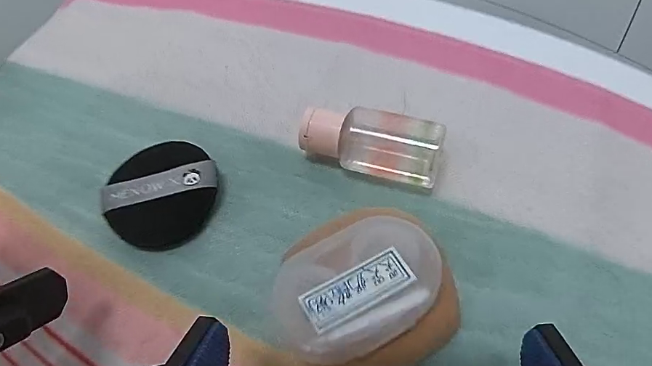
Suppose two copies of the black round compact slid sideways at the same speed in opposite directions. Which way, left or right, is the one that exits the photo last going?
right
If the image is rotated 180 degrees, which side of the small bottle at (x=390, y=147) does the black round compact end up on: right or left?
right
